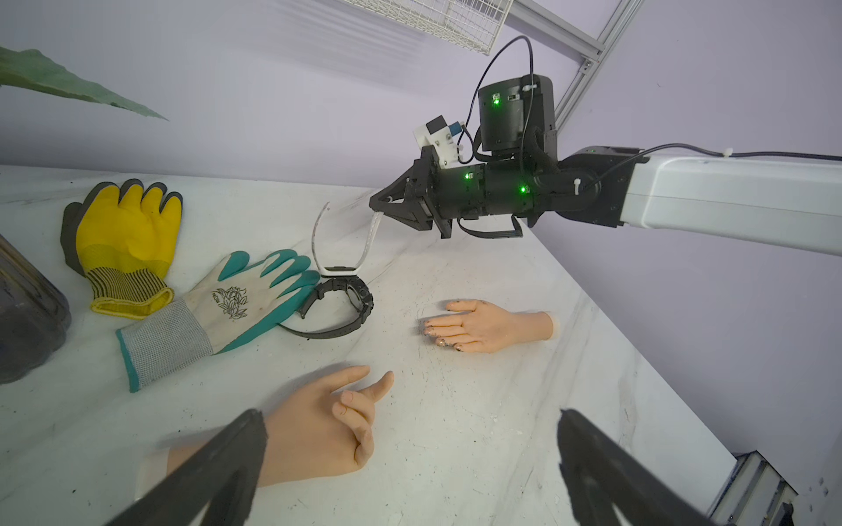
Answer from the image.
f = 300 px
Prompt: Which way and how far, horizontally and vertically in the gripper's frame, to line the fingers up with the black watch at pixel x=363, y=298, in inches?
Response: 2.7in left, then 5.4in down

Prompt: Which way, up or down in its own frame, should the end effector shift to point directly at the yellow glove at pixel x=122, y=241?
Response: down

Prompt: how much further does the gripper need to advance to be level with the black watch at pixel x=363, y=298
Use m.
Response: roughly 0.274m

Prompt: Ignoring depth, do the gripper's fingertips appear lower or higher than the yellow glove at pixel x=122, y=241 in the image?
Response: lower

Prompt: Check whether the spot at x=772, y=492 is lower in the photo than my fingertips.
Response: yes

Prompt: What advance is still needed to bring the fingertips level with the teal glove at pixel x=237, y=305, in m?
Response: roughly 0.238m

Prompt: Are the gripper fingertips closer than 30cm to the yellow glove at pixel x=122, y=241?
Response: no

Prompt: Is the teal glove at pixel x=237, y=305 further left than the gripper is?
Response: yes

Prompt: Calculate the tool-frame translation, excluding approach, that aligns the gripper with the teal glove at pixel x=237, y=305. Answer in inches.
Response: 8.6in left, then 4.9in down

